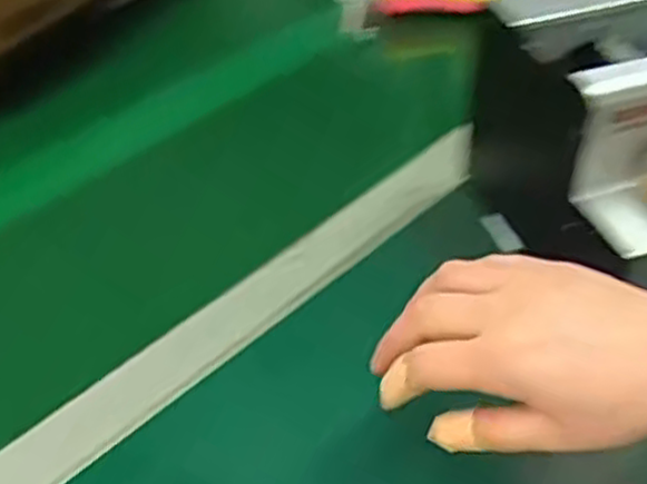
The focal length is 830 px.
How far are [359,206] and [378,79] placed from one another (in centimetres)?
27.9

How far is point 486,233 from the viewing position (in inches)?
22.22

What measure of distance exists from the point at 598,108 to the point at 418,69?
1.316 ft

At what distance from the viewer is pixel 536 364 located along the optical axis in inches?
13.21

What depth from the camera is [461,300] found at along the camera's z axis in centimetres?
37.2

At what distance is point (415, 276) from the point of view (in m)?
0.539

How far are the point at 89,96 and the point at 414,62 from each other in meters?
0.314

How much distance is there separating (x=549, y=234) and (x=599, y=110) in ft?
0.544

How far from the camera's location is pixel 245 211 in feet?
2.388

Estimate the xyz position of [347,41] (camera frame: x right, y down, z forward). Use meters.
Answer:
(0.025, -0.194, 0.808)

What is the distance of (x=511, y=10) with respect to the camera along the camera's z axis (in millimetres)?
484

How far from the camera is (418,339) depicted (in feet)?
1.245

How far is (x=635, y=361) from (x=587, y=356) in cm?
1.8

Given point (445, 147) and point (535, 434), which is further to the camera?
point (445, 147)

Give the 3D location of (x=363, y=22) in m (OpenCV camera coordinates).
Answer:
(0.040, -0.208, 0.792)

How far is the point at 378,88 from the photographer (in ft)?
2.733

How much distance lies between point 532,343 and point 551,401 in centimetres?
2.5

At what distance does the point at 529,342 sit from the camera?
340mm

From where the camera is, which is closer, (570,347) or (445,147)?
(570,347)

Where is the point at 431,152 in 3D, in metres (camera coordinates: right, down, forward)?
(0.080, -0.065, 0.608)
